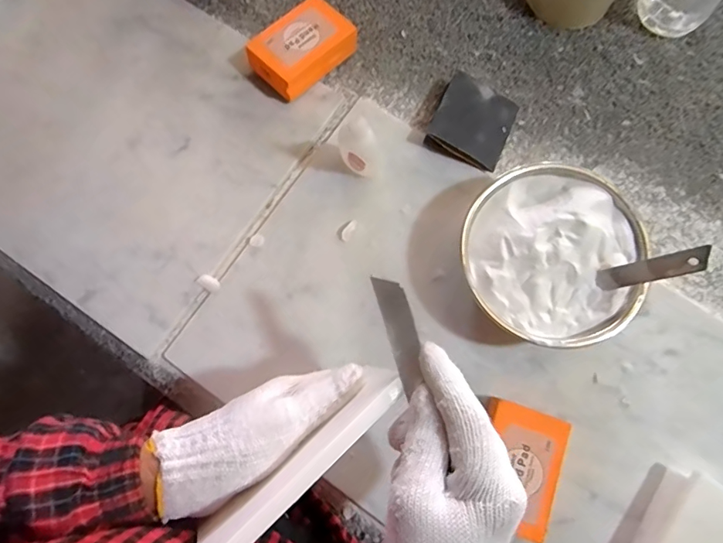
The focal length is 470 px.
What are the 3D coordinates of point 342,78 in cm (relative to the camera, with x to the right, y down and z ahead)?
(-1.9, -19.5, 47.5)

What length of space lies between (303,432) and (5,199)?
37.6 cm

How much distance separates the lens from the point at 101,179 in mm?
444

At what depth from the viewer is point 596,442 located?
1.297 ft

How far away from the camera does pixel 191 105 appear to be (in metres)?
0.458

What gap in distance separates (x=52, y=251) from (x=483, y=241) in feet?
1.266

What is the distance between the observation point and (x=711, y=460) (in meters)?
0.385

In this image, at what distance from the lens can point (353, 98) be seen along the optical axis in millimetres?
467

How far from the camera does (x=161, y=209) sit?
44.1 cm

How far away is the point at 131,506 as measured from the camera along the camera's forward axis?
0.263m

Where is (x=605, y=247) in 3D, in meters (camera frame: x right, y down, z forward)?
(0.196, -0.020, 0.377)

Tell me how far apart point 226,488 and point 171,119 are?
1.145 ft

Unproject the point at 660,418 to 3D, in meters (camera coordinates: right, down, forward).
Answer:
(0.251, 0.123, 0.395)

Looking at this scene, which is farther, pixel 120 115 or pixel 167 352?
pixel 120 115

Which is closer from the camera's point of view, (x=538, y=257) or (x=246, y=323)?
(x=538, y=257)

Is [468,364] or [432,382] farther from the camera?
[468,364]

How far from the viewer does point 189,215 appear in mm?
439

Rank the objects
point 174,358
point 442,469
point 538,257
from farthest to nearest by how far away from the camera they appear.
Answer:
point 174,358
point 538,257
point 442,469

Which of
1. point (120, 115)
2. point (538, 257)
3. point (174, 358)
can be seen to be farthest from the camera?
point (120, 115)

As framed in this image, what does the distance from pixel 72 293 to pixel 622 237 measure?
476 millimetres

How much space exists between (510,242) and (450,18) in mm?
267

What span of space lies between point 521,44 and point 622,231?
231 mm

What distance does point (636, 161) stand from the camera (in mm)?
455
